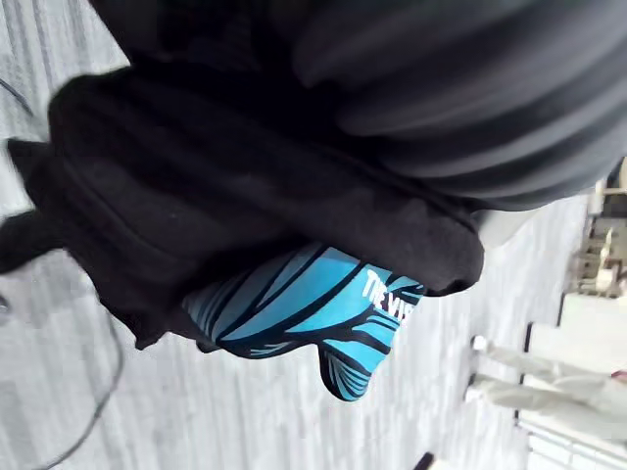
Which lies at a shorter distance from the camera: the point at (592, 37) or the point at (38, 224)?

point at (592, 37)

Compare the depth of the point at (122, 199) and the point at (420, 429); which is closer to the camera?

point at (122, 199)

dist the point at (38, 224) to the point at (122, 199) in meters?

0.082

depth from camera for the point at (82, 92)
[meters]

0.066

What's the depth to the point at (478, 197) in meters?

0.063

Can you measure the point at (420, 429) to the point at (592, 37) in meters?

2.073

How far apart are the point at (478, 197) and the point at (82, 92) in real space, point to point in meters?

0.090

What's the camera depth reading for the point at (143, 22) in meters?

0.059

